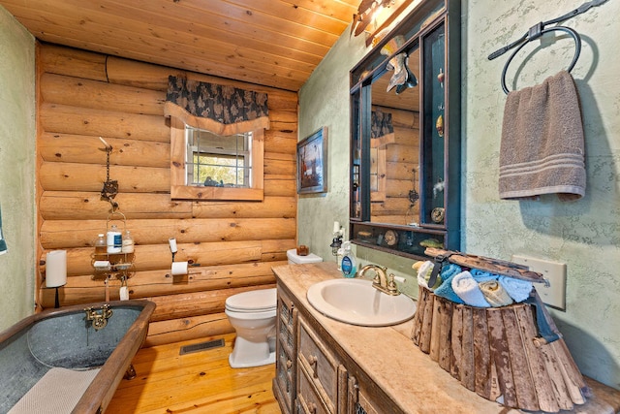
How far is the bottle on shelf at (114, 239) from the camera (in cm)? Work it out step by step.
Endpoints: (114, 225), (114, 254)
True size: about 24.7 cm
Apparent size = 254 - 225 = 29 px
Focal length: about 250 px
Depth = focal length * true size / apparent size = 250 * 24.7 / 29 = 212.9 cm
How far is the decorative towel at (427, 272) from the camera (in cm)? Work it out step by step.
Endpoints: (429, 260), (429, 290)
True size: about 9.7 cm
Apparent size = 290 - 260 = 30 px
Depth = focal length * true size / apparent size = 250 * 9.7 / 30 = 80.8 cm
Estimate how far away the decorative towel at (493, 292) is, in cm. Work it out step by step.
Endpoints: (485, 281), (504, 306)
True size: about 7.6 cm
Apparent size = sqrt((504 - 485)^2 + (306 - 281)^2) = 31 px
Depth = focal length * true size / apparent size = 250 * 7.6 / 31 = 61.3 cm
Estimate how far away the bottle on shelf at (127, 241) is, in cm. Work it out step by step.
Endpoints: (127, 230), (126, 253)
True size: about 20.5 cm
Apparent size = sqrt((127 - 126)^2 + (253 - 230)^2) = 23 px
Depth = focal length * true size / apparent size = 250 * 20.5 / 23 = 222.8 cm
